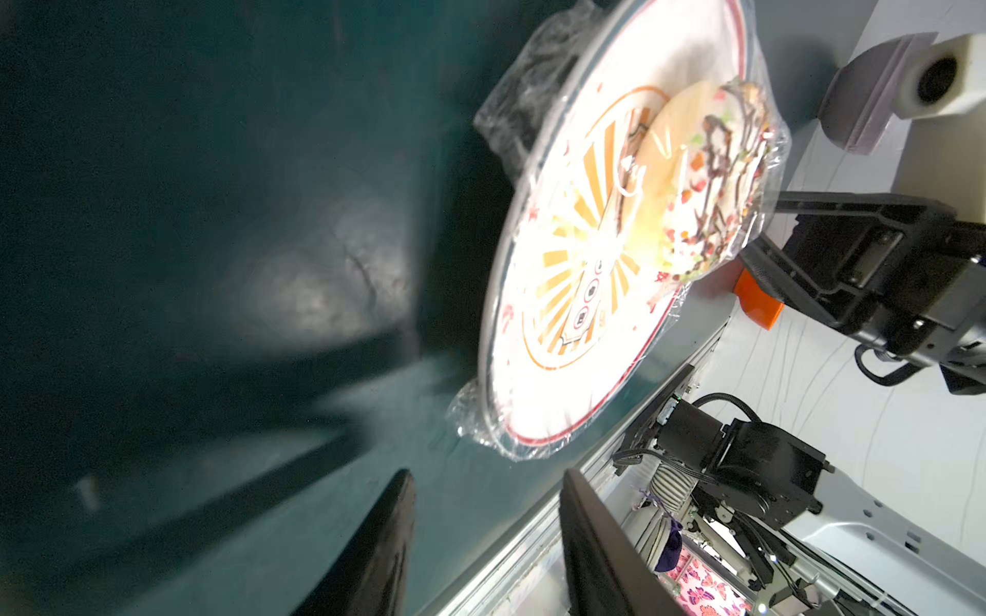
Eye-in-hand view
The distance separating the plastic wrap seen at (648, 180) from the fingertips is 0.10 m.
